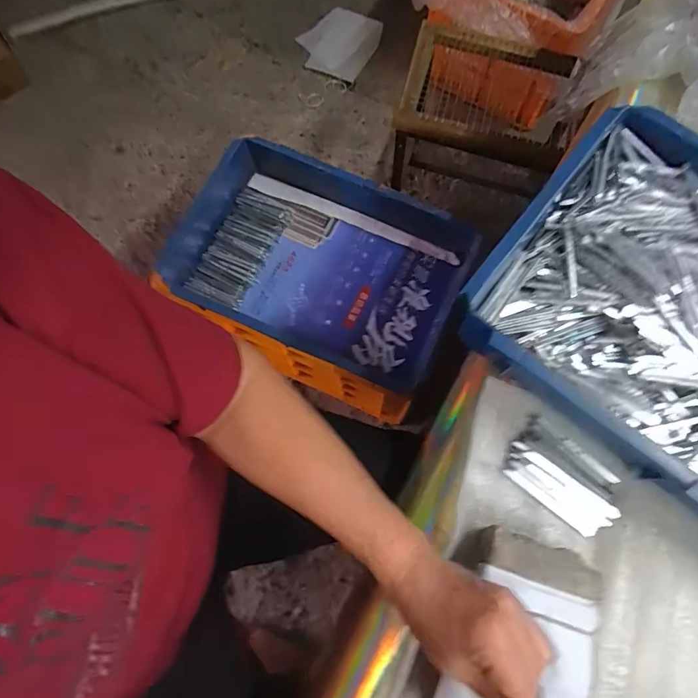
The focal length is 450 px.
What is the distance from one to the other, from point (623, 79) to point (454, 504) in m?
0.513

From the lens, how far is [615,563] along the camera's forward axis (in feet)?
1.169

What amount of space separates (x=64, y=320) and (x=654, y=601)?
448 mm

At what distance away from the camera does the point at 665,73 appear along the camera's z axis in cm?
49.7

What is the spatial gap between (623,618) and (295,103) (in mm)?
1156

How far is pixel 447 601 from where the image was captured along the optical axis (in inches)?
11.05

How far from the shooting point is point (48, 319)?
0.636 ft

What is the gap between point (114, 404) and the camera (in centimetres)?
23.3

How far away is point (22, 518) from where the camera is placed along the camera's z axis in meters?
0.192

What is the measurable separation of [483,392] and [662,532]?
18.5cm

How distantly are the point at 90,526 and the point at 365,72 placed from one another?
114.5 cm

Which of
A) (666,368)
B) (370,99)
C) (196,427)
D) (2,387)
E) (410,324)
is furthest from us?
(370,99)

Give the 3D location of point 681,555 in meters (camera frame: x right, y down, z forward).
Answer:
(0.274, 0.170, 0.353)

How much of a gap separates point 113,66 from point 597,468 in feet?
3.936

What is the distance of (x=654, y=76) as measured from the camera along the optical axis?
0.502 metres

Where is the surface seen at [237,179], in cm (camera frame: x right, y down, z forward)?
(-17.3, -26.5, 72.9)

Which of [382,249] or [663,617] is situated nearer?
[663,617]

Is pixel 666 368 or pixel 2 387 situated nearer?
pixel 2 387

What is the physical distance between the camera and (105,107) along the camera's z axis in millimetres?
1039

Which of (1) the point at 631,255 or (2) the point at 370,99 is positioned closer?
(1) the point at 631,255

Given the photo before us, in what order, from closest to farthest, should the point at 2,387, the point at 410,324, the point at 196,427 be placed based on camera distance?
the point at 2,387
the point at 196,427
the point at 410,324

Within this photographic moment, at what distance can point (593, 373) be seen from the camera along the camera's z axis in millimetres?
389

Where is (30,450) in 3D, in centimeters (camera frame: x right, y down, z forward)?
(-12.9, 4.2, 19.0)
